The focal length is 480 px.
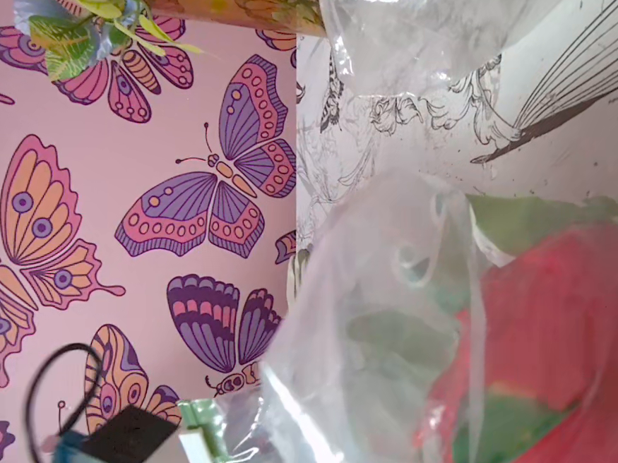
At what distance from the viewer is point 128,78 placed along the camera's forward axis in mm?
676

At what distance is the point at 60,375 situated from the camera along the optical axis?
69.1 cm

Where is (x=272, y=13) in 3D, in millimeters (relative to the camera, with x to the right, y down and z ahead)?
(-28, -186, 462)

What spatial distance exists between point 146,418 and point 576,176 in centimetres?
21.0

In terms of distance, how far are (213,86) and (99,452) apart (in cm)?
56.7

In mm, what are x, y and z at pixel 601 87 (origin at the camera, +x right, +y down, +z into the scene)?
(128, -60, 185)

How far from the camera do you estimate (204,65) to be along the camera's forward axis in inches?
27.46

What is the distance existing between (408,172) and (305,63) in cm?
29.7

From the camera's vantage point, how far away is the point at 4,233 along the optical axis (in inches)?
26.02

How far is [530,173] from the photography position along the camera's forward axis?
8.99 inches

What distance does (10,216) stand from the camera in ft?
2.17

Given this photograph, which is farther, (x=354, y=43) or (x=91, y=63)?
(x=91, y=63)

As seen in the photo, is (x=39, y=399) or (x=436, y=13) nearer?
(x=436, y=13)

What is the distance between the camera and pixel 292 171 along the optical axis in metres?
0.74

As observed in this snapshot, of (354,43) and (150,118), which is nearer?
(354,43)

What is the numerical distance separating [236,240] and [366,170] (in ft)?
1.11

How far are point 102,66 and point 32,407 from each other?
0.40m

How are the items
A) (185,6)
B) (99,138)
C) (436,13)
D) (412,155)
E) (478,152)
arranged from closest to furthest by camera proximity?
(436,13) → (478,152) → (412,155) → (185,6) → (99,138)

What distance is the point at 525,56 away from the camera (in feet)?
0.76

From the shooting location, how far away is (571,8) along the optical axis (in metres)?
0.20

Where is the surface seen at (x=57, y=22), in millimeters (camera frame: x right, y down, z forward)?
(-177, -145, 417)

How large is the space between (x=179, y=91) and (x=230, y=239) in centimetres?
19.4

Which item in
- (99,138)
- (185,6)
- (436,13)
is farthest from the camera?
(99,138)
